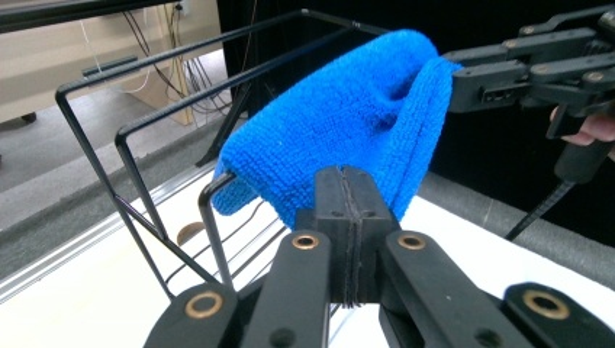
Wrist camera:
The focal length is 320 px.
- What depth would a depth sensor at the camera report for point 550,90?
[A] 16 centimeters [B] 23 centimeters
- [A] 16 centimeters
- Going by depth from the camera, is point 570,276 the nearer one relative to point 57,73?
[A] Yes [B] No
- [A] Yes
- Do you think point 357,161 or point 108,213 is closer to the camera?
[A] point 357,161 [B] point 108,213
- [A] point 357,161
